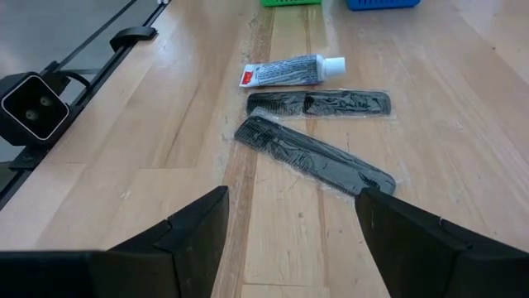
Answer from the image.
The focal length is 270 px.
Distance from the jaw tips to the tube at (x=307, y=69) along the approach axis? [metres] No need to be exact. Tell me briefly.
=> 0.16 meters along the approach axis.
Compared with the jaws, is the tube at (x=307, y=69) on the left or the right? Tell me briefly.
=> Pretty sure it's right.
Which vertical way does the arm shift, in its camera's picture, to aim straight at the tube at (x=307, y=69)? Tell me briefly.
=> Up from the camera's view.
